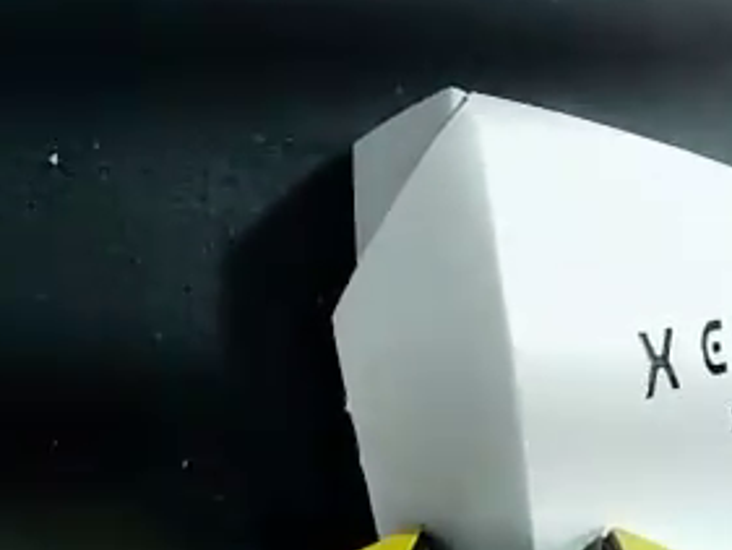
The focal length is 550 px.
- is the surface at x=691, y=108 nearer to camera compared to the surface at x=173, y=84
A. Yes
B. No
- B
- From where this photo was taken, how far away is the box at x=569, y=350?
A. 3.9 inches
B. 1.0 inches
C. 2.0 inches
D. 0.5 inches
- A
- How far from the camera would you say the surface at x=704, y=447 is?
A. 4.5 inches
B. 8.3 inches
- A
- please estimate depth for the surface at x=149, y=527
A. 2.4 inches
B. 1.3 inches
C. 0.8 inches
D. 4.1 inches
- D
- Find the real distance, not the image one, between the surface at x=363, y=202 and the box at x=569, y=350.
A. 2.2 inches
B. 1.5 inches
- A
